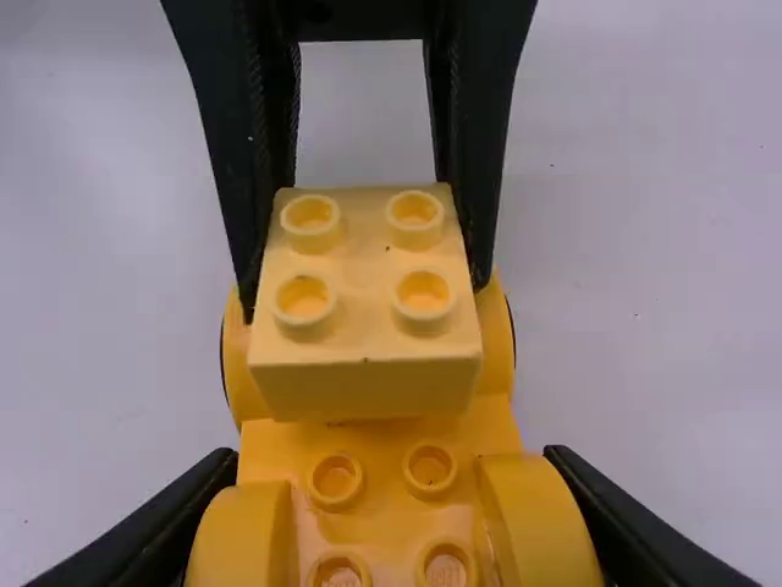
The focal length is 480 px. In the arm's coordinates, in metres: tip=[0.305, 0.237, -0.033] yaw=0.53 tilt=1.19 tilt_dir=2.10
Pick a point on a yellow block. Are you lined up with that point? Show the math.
Yellow block: pixel (364, 330)
Spot straight below the gripper: (395, 474)
Gap right in the image ≈ -0.005 m
Gap up in the image ≈ 0.007 m
Image right, in the arm's axes = (cos(yaw), sin(yaw)) = (cos(0.53), sin(0.53)) = (0.863, 0.506)
Image up, in the arm's axes = (-sin(yaw), cos(yaw)) = (-0.506, 0.863)
Move = gap right × image right + gap up × image up = -0.005 × (0.863, 0.506) + 0.007 × (-0.506, 0.863) = (-0.008, 0.004) m
New position = tip + move = (0.305, 0.237) + (-0.008, 0.004) = (0.297, 0.241) m
Length of the move = √((-0.008)² + 0.004²) = 0.009 m
Lined up (within 0.02 m)? 0.009 < 0.02, so yes
